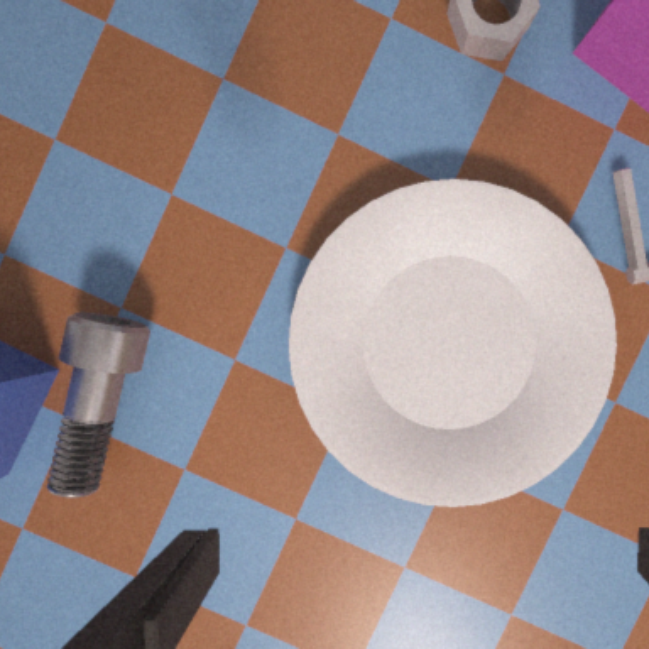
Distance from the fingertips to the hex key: 175 millimetres.
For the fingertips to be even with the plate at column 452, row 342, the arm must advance 119 millimetres.
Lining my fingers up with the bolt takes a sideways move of 128 millimetres left.
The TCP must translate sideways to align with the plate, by 21 millimetres right.
